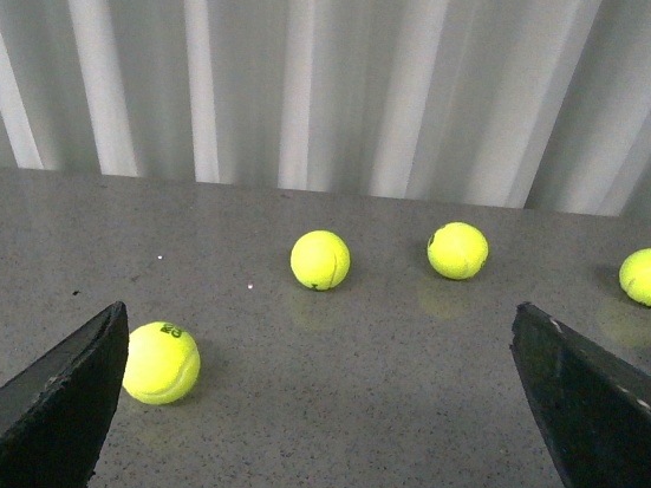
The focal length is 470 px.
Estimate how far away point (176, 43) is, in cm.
66.4
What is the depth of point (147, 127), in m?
0.744
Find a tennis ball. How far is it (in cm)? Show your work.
Location: (162, 368)
Edge pixels: (156, 405), (169, 323)
Span in the image = sqrt((169 - 156)^2 + (405 - 323)^2) = 83 px
Physical span: about 6.6 cm
Depth = focal length * physical span / span in the image = 470 * 6.6 / 83 = 37.4 cm
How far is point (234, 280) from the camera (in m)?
0.551
